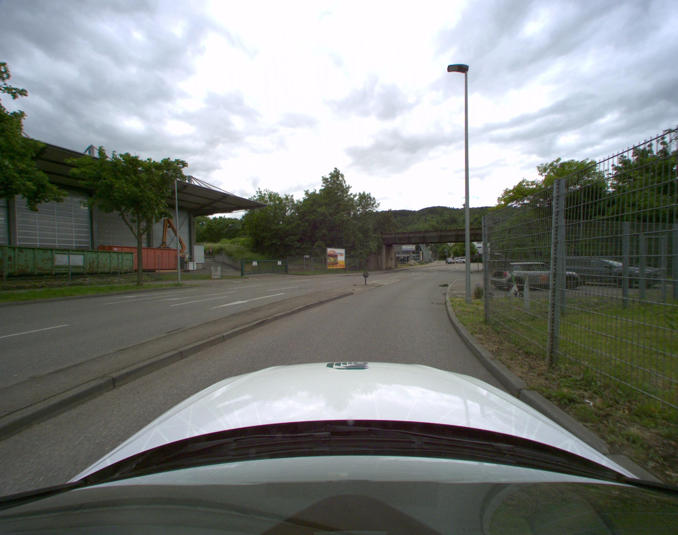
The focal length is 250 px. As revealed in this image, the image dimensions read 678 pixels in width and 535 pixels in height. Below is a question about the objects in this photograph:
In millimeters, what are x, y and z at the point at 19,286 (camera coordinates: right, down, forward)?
(-17533, 1073, 13723)

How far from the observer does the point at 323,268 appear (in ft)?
121

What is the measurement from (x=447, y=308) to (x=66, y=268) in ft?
74.9

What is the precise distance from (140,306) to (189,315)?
3222mm

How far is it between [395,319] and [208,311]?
607cm

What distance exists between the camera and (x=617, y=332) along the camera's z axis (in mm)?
4592

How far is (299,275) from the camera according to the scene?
29.1 meters

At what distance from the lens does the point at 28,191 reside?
10.8m

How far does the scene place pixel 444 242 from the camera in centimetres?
4273

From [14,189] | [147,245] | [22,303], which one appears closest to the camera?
[22,303]

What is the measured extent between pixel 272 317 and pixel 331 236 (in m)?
35.3

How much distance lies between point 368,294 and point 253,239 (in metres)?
40.7

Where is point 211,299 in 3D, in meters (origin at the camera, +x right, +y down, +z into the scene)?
(-5.78, 1.46, 11.11)

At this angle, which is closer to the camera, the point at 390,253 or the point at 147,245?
the point at 147,245

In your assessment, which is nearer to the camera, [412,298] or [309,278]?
[412,298]

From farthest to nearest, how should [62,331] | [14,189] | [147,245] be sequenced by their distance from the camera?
[147,245] > [14,189] > [62,331]

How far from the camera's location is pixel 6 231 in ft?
67.4

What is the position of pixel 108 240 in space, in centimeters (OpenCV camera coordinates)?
(-2466, -263, 2656)

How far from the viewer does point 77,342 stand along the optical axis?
503 cm

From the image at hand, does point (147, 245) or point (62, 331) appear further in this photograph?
point (147, 245)

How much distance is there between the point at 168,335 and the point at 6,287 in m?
16.3

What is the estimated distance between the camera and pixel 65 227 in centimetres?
2366

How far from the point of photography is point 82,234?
24.8 metres
